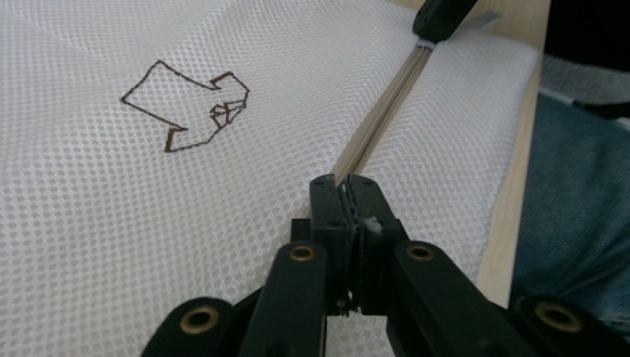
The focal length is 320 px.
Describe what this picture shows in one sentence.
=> A black gripper holds the end of a bundle of thin tan strands over white mesh fabric with a brown outlined shape on it, while someone's blue denim clothing shows at the right.
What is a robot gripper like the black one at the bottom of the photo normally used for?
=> It is used to grasp and hold objects.
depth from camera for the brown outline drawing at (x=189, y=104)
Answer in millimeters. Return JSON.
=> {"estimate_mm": 177}
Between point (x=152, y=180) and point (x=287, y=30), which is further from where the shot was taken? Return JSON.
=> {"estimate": "point (x=287, y=30)"}
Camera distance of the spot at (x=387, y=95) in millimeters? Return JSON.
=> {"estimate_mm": 197}
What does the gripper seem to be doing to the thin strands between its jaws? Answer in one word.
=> Holding
